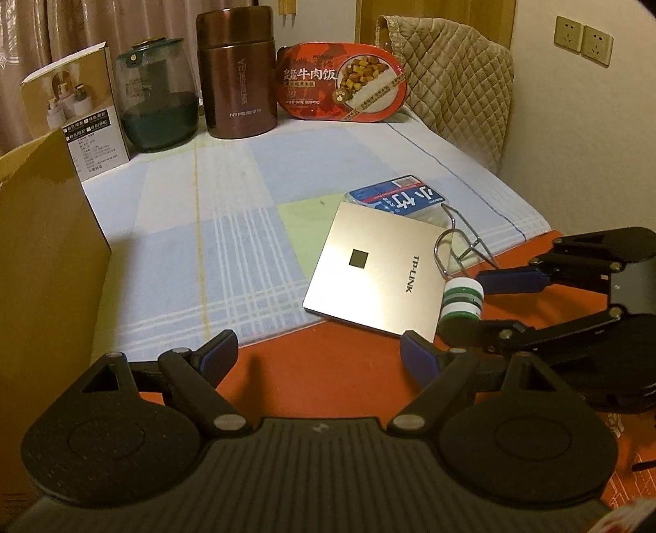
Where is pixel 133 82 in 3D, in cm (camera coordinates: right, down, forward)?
(-25.1, -23.9, 30.4)

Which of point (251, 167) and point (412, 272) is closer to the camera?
point (412, 272)

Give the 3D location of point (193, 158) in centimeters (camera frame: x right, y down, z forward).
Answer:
(-16.8, -13.6, 36.7)

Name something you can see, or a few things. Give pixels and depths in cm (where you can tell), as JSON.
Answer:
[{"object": "cardboard box", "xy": [44, 254]}, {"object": "tablecloth", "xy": [197, 229], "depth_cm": 26.5}, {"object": "counter", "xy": [320, 369], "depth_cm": 17.6}, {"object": "TP-LINK panel", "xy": [369, 267], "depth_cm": 20.4}, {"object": "wire rack", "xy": [463, 250]}, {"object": "small jar", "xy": [461, 303], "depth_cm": 17.9}]

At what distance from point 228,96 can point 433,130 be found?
436 millimetres

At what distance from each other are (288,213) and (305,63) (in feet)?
0.955

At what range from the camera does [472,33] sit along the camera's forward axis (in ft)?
1.574

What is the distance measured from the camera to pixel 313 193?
0.304 m

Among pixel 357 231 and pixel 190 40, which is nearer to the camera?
pixel 357 231

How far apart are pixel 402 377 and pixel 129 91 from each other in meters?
0.454

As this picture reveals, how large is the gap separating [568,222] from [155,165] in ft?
3.113

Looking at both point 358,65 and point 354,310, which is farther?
point 358,65

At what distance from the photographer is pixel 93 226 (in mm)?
206

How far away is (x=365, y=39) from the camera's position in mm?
476

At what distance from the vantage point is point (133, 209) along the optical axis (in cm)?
28.8

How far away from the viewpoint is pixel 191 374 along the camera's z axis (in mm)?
80

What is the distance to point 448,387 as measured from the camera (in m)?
0.073

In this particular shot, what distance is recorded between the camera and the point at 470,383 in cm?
7.9
